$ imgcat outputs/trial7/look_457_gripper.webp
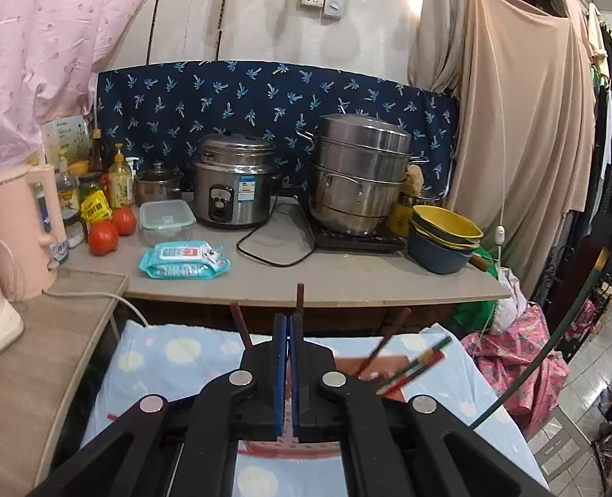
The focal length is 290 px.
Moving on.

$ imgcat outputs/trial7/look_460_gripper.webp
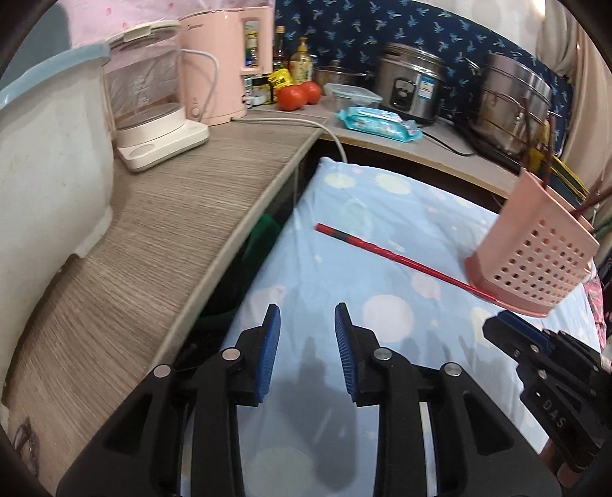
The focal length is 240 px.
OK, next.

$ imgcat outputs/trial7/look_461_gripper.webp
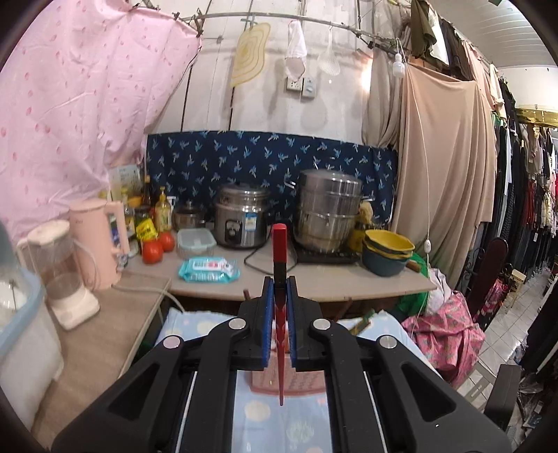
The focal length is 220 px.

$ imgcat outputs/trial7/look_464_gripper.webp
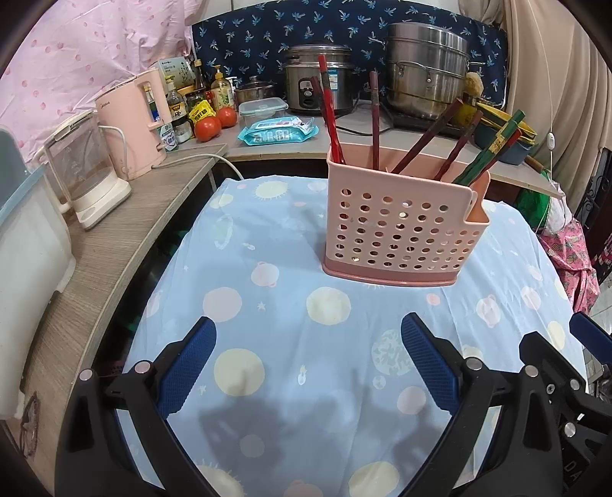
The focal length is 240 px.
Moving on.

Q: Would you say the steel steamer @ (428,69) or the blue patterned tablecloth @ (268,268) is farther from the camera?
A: steel steamer
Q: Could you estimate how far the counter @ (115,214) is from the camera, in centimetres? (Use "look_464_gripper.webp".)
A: 34.3
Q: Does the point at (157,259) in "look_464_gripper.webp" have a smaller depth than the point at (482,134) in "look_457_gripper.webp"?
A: Yes
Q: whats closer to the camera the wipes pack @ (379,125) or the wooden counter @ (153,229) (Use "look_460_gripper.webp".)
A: wooden counter
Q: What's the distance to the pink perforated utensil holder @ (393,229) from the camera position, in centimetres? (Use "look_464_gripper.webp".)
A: 22.0
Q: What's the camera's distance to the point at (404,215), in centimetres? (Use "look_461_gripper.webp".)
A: 110.8
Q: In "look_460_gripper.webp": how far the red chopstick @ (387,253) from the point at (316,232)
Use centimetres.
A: 7.9
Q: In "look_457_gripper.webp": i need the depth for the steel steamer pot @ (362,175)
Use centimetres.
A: 72.0
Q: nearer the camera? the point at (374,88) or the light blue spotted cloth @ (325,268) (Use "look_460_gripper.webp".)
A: light blue spotted cloth @ (325,268)
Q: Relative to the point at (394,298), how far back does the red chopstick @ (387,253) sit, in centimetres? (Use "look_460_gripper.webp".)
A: 3.6
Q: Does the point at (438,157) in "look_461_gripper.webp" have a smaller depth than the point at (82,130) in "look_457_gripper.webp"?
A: No
